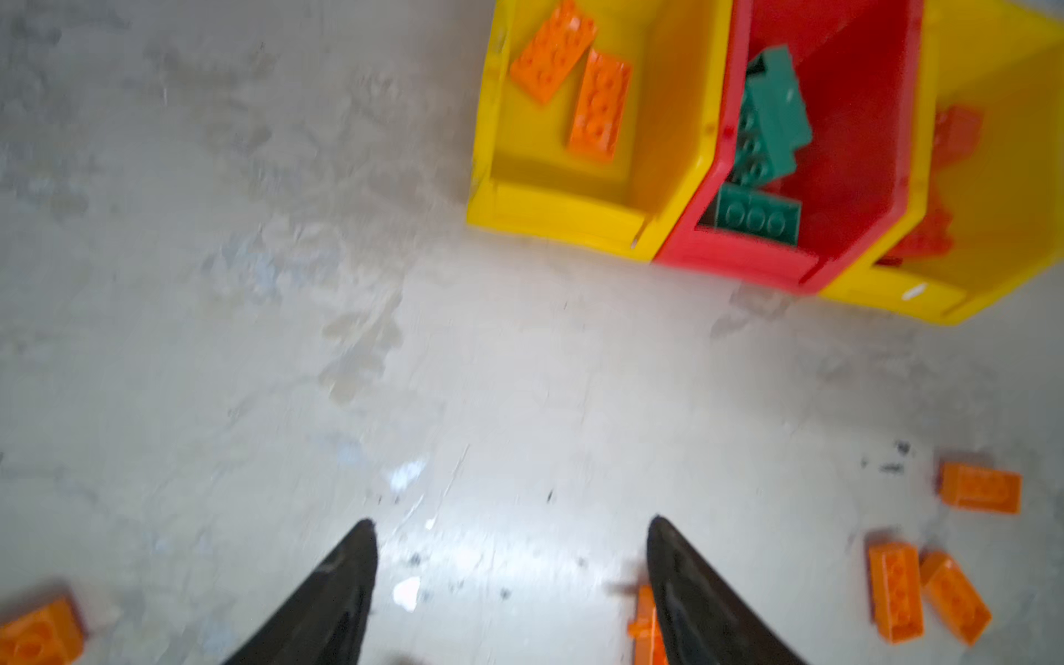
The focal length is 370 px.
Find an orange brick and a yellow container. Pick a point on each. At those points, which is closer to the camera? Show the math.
Orange brick: pixel (892, 559), depth: about 28.6 cm
Yellow container: pixel (545, 192), depth: about 21.2 cm
Depths: 21.2 < 28.6
Closer: yellow container
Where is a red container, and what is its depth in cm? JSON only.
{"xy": [851, 40], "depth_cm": 24.3}
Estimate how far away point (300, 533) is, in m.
0.23
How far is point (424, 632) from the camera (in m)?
0.24
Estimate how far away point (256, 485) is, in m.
0.23
